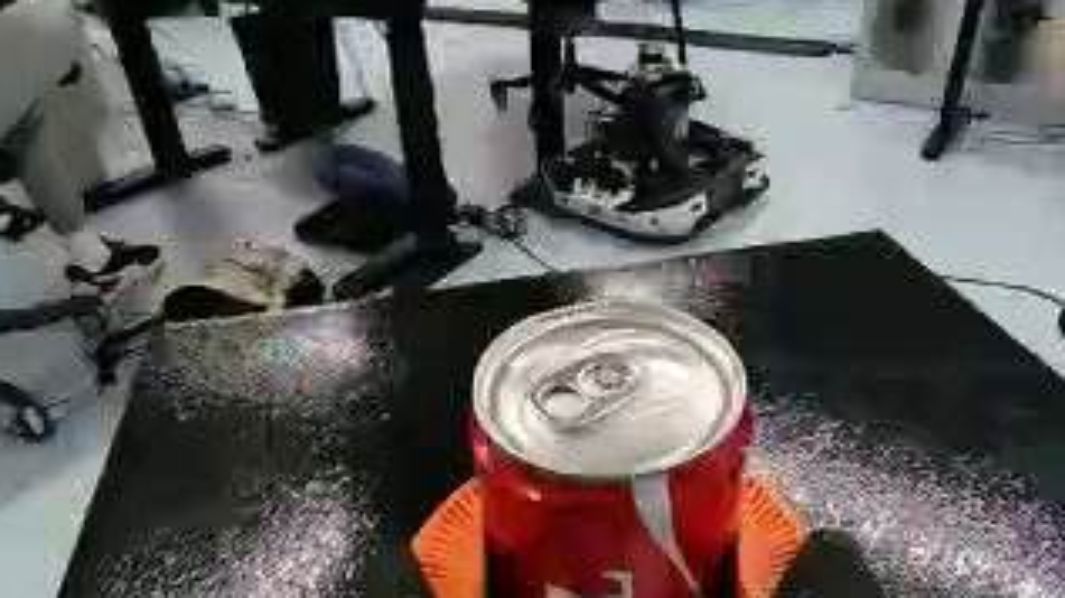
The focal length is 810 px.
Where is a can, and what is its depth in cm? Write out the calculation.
Location: (606, 404)
Opposite edges: (485, 529), (734, 529)
Span in pixels = 734 - 485 = 249 px
Real span ≈ 5.2 cm
Distance = focal length · real span / span in pixels = 810 · 5.2 / 249 = 16.9 cm
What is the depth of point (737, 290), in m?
0.49
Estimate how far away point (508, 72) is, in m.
3.79
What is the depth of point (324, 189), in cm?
271.6
